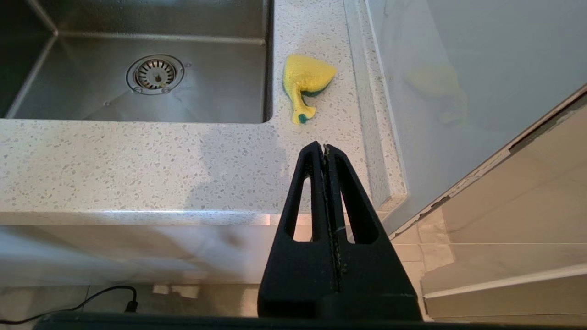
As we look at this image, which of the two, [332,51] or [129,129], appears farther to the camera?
[332,51]

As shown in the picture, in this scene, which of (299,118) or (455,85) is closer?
(455,85)

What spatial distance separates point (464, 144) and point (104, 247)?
39.4cm

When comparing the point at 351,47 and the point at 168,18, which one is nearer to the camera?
the point at 351,47

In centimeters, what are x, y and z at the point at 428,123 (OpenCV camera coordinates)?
(10.3, -3.4, 22.8)

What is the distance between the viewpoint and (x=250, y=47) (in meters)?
0.667

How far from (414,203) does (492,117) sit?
10.4cm

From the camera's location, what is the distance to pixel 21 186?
0.272m

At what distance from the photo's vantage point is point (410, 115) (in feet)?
0.837

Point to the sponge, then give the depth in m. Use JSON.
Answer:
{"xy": [307, 80], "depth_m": 0.325}

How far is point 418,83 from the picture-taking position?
0.796 feet

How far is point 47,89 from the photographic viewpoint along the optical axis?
574 mm

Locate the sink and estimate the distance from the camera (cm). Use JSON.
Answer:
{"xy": [91, 91], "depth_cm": 58.3}

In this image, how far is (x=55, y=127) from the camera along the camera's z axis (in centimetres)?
29.6

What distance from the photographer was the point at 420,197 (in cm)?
23.9

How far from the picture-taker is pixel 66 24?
0.620 metres

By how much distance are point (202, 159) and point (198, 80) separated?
1.242 ft

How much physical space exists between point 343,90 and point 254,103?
0.279 metres

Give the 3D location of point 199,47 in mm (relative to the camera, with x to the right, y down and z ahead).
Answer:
(-213, -264, 654)
